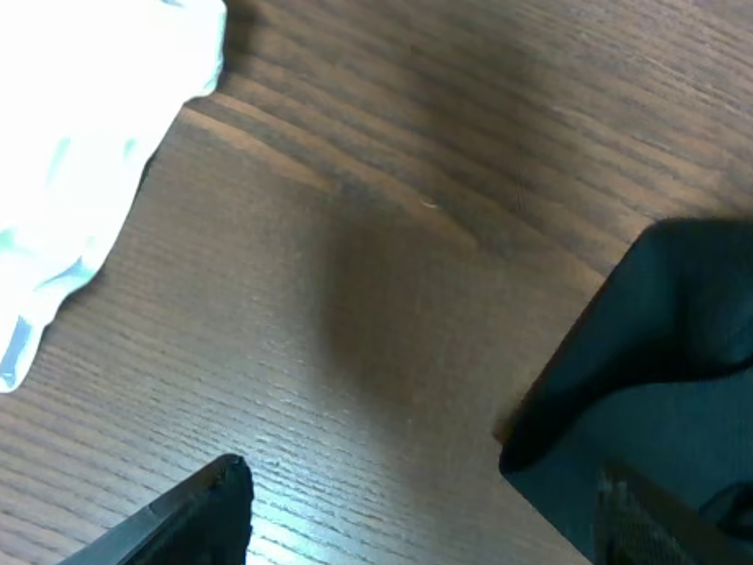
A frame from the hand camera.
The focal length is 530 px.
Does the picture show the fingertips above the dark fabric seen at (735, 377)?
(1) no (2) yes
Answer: 1
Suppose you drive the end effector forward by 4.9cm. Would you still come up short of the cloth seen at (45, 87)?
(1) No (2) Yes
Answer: 2
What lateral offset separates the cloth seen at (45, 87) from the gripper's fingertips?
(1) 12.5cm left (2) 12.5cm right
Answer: 1
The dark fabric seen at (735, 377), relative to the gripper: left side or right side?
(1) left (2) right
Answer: 2
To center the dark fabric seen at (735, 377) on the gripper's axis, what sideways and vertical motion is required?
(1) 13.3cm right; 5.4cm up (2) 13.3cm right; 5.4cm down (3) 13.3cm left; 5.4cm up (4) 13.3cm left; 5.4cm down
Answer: 2
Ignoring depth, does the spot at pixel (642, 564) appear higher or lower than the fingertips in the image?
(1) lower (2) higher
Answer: 1
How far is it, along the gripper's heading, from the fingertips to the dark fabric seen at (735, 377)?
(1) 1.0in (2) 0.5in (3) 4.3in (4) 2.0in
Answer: 3
